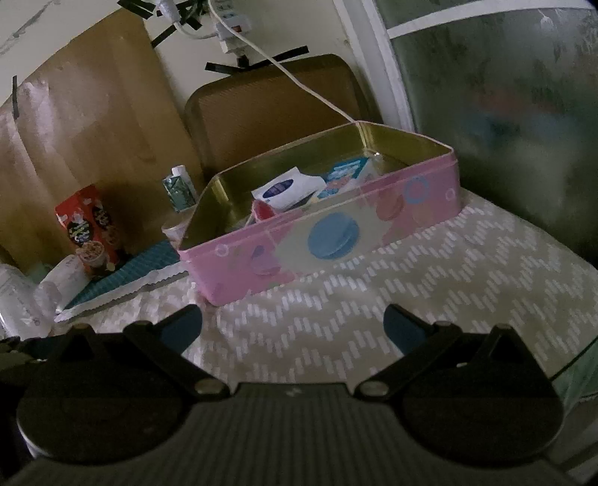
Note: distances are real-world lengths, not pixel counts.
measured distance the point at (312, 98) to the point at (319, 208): 14.2 inches
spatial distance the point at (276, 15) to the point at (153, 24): 10.4 inches
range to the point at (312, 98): 19.3 inches
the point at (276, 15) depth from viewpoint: 17.5 inches
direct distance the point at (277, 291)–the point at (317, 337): 2.8 inches
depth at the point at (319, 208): 8.9 inches
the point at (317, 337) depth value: 7.7 inches
